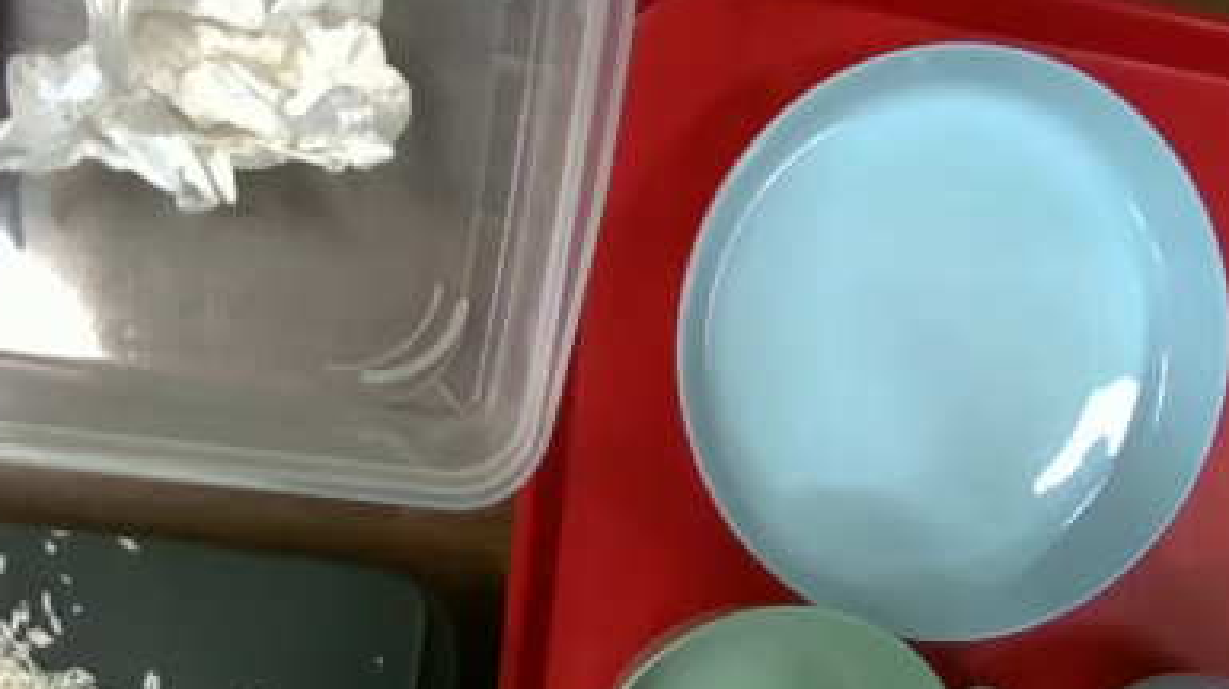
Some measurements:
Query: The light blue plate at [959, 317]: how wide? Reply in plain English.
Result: 18.1 centimeters wide.
